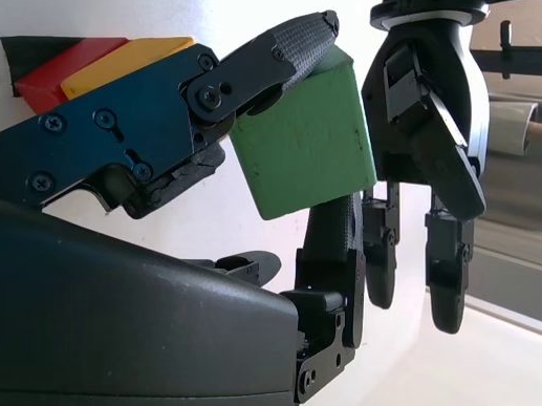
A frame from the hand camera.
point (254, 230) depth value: 39.1 centimeters.
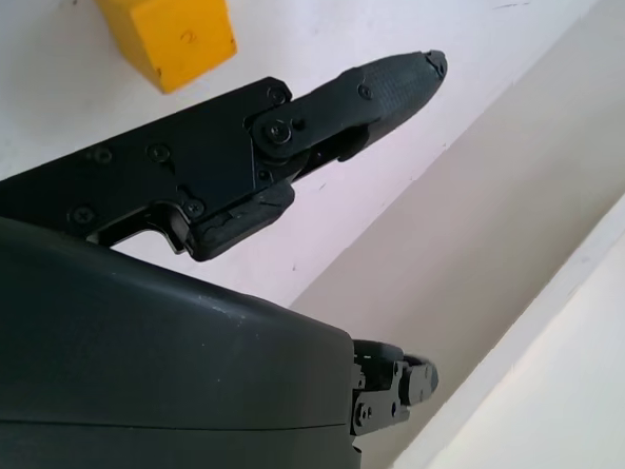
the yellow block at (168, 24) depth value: 19.5 centimeters.
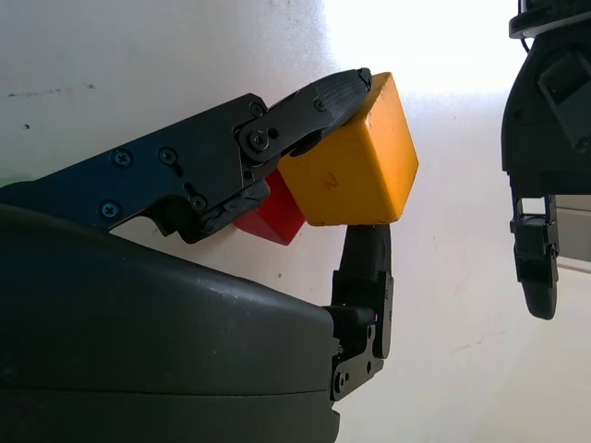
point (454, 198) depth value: 41.3 centimeters.
